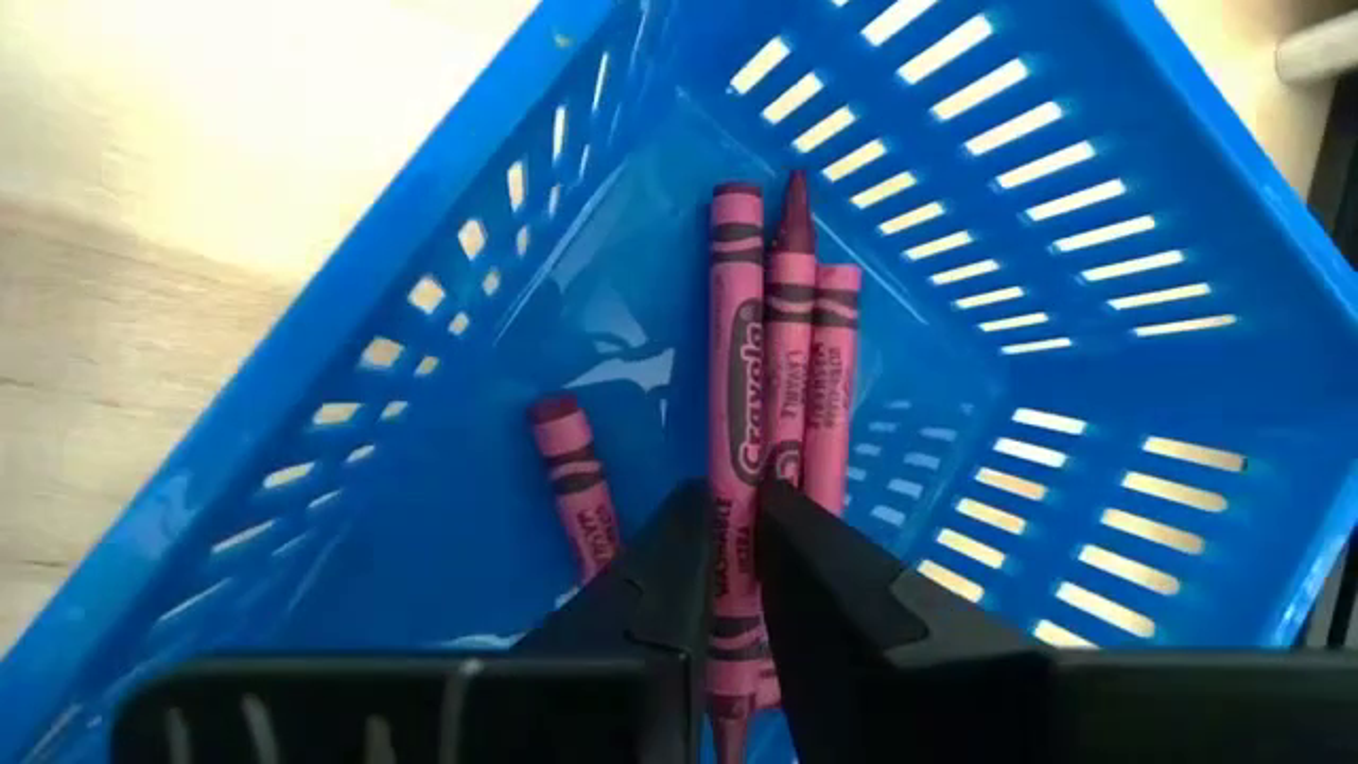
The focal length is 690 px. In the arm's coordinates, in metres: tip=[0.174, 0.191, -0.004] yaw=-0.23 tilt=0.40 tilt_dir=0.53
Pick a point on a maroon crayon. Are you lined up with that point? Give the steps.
Maroon crayon: pixel (739, 338)
Spot straight below the gripper: (719, 488)
Offset right in the picture ≈ -0.003 m
Offset up in the picture ≈ 0.026 m
Picture right, in the arm's axes = (cos(yaw), sin(yaw)) = (cos(-0.23), sin(-0.23)) = (0.974, -0.228)
Picture up, in the arm's axes = (-sin(yaw), cos(yaw)) = (0.228, 0.974)
Move = offset right · picture right + offset up · picture up = -0.003 · (0.974, -0.228) + 0.026 · (0.228, 0.974) = (0.003, 0.026) m
Target = tip + move = (0.174, 0.191) + (0.003, 0.026) = (0.177, 0.217) m
Length of the move = √(0.003² + 0.026²) = 0.026 m
Lined up (within 0.02 m)? 0.026 ≥ 0.02, so no
